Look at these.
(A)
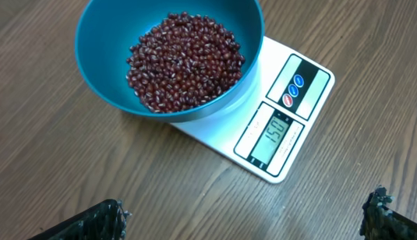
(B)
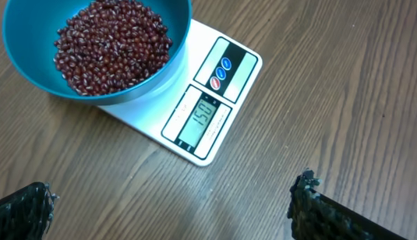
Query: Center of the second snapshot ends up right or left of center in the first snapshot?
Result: right
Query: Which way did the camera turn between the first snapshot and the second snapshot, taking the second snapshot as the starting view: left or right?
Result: left
